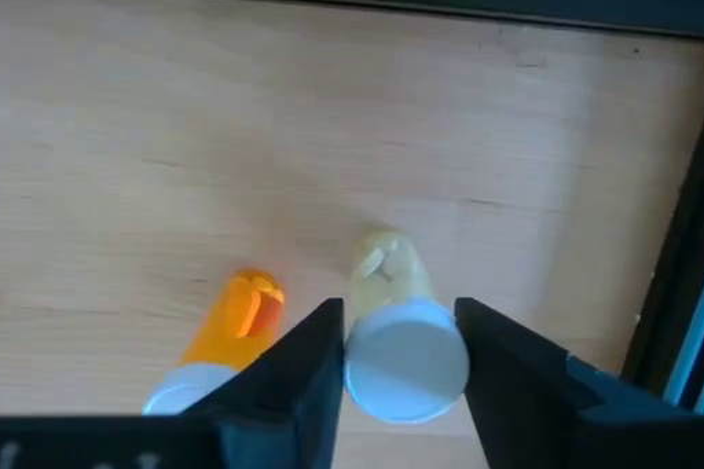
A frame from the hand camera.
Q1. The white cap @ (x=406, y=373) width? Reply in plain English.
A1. It measures about 2.5 cm.

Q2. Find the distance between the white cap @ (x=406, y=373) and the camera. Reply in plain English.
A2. The depth is 8.9 cm.

